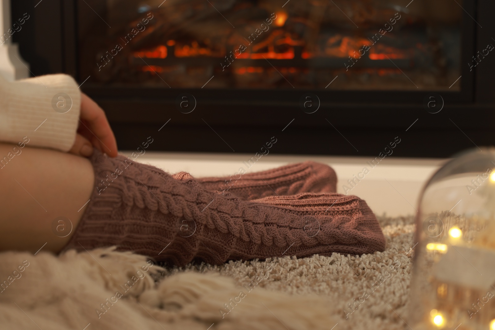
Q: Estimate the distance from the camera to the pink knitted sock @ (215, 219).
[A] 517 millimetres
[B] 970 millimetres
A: [B]
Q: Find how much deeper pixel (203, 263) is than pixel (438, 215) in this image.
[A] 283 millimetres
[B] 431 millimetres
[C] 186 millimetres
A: [C]
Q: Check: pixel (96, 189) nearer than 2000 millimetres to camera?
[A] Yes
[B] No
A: [A]
